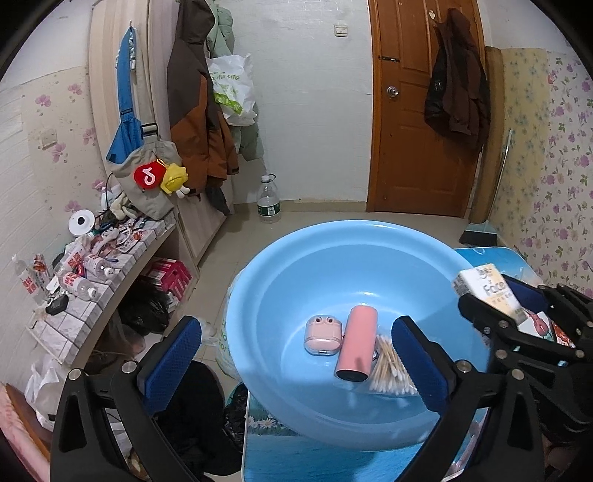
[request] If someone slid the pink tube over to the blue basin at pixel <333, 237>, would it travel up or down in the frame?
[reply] Up.
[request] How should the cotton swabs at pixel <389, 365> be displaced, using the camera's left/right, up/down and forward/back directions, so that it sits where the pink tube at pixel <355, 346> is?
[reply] 29 mm to the left, then 13 mm up, then 25 mm forward.
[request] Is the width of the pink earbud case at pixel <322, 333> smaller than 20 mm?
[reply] No.
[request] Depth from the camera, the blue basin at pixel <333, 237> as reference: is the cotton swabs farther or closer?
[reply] Closer.
